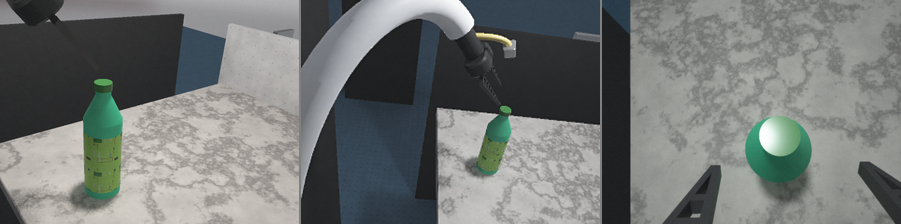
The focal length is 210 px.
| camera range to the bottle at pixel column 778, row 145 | 6in |
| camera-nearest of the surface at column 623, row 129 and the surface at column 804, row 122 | the surface at column 804, row 122 |
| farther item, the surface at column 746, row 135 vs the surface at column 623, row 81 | the surface at column 623, row 81 |
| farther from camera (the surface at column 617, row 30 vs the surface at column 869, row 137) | the surface at column 617, row 30 |
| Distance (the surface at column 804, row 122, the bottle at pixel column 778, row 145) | 9in |
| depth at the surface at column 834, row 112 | 15in |
